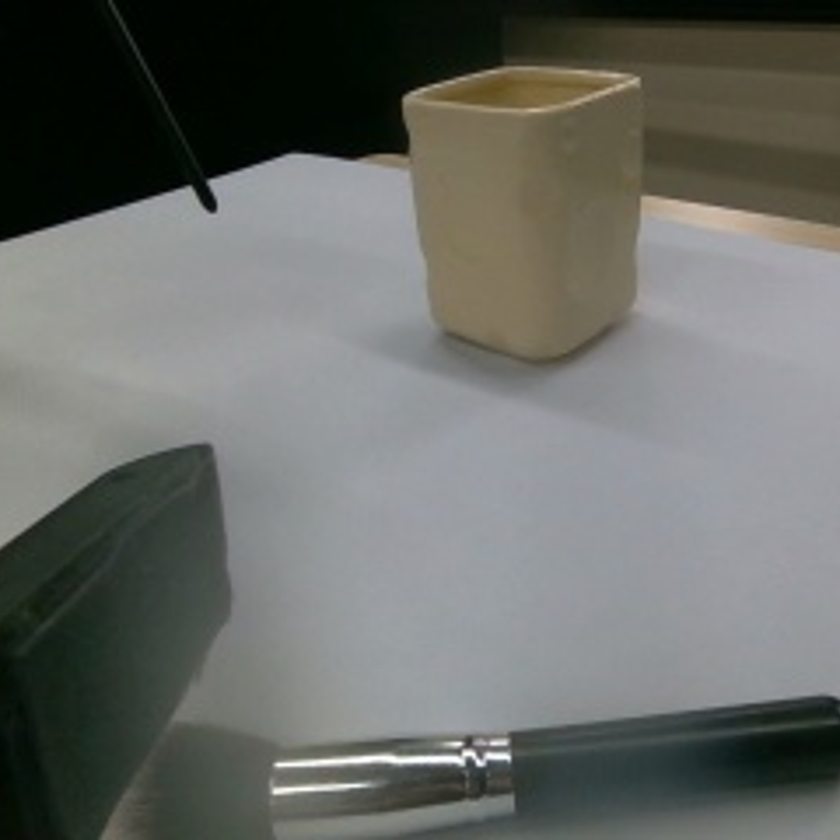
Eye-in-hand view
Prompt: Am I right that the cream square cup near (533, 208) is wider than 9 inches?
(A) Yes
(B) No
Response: B

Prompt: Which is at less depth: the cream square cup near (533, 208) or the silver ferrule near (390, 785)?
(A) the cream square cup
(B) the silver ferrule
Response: B

